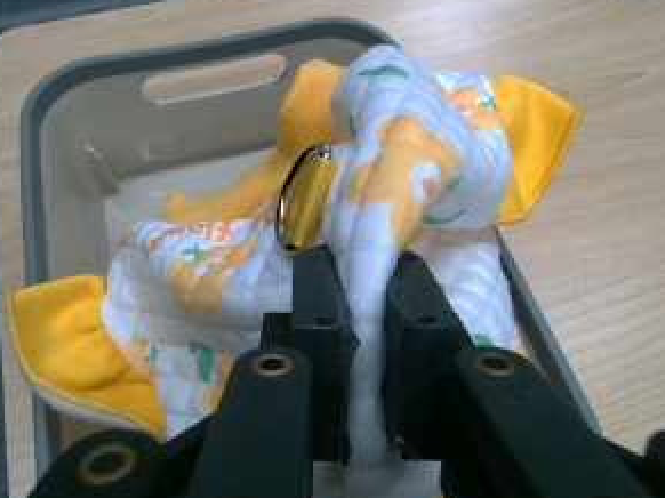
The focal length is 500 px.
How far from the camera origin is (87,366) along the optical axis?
17.9 cm

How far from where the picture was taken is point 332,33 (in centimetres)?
28.0

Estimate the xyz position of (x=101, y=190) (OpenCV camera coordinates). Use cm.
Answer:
(-14.5, -3.7, 30.3)

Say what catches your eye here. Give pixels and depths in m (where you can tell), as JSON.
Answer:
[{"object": "grey bin", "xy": [65, 87], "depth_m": 0.248}, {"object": "metal ring", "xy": [305, 195]}]

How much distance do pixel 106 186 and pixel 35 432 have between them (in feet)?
0.580

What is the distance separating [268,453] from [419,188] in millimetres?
64

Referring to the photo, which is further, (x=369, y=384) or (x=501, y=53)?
(x=501, y=53)

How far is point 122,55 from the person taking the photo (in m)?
0.252

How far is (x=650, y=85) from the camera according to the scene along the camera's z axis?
39.9cm

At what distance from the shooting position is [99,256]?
0.895 feet

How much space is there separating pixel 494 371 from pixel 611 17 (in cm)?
47.3

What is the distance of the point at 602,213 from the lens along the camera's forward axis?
1.110ft

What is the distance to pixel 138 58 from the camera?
254mm

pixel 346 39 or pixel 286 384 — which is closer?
pixel 286 384

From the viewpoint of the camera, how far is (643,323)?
11.93 inches

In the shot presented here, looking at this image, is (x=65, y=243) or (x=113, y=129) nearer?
(x=65, y=243)

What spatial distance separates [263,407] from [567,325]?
10.96 inches

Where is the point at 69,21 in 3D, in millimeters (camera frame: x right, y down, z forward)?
(-212, -183, 389)
